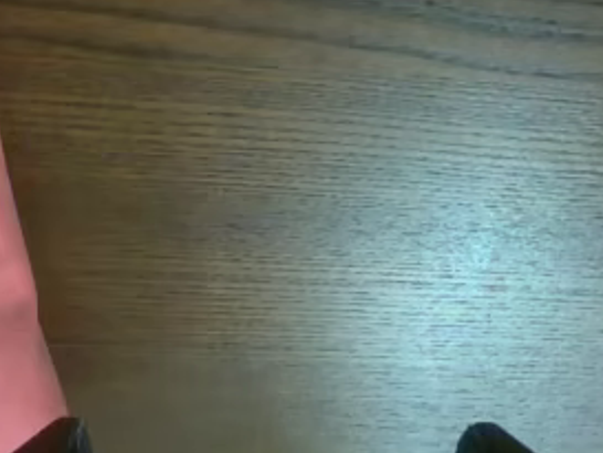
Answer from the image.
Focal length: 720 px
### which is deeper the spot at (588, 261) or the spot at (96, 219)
Checking the spot at (588, 261) against the spot at (96, 219), the farther from the camera turns out to be the spot at (588, 261).

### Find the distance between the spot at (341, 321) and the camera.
The spot at (341, 321) appears at a camera distance of 0.232 m.

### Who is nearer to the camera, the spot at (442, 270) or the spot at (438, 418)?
For the spot at (442, 270) versus the spot at (438, 418), closer to the camera is the spot at (442, 270).

